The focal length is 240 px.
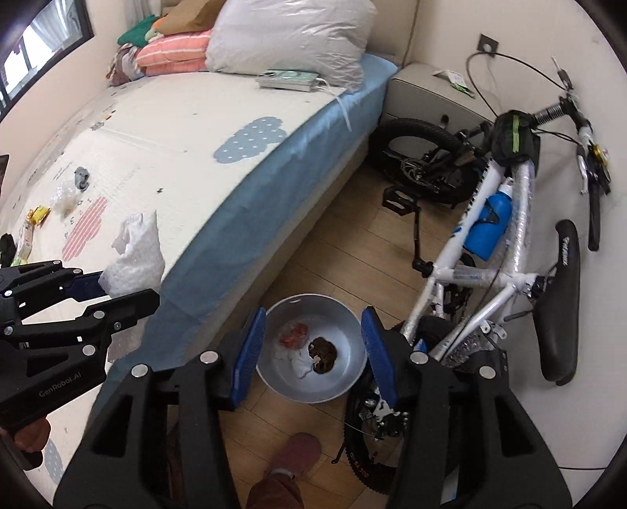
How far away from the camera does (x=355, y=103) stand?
1.688 feet

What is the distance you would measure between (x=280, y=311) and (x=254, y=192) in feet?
0.89

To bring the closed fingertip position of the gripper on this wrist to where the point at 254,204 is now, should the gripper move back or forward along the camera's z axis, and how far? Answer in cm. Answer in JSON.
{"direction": "forward", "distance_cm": 25.2}

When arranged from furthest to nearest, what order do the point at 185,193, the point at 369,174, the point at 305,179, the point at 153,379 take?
the point at 369,174 > the point at 305,179 > the point at 185,193 > the point at 153,379

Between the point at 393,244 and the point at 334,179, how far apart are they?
0.34m

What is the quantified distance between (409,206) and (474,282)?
0.26 metres

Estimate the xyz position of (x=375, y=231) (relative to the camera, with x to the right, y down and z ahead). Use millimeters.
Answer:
(232, -74, 869)

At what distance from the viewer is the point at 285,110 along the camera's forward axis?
439 millimetres

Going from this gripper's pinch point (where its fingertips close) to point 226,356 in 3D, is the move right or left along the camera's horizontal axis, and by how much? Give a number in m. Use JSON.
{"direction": "left", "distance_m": 0.034}

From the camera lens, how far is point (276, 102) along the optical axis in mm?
461

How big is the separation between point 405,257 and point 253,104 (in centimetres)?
68.9

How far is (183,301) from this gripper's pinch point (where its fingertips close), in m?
0.27

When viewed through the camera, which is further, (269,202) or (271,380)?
(271,380)

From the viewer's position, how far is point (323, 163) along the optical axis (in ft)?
1.71

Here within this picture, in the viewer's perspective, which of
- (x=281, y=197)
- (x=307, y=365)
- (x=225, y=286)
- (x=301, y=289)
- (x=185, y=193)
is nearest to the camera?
(x=185, y=193)

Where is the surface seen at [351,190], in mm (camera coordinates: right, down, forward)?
(160, -255, 964)

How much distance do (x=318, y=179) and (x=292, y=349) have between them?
18.52 inches

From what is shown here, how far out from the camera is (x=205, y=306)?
375 mm

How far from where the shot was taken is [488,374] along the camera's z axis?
0.06 m

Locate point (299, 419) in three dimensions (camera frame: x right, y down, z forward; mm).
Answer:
(-39, 490, 582)

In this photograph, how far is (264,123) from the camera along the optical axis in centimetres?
41.5

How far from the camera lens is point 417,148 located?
755 mm

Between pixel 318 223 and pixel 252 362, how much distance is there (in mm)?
813

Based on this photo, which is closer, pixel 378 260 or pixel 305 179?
pixel 305 179

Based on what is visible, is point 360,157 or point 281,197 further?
point 360,157

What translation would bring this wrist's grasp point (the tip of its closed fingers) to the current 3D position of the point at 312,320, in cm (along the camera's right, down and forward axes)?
(-0.3, 16.4, 55.9)

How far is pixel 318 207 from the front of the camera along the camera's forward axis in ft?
2.23
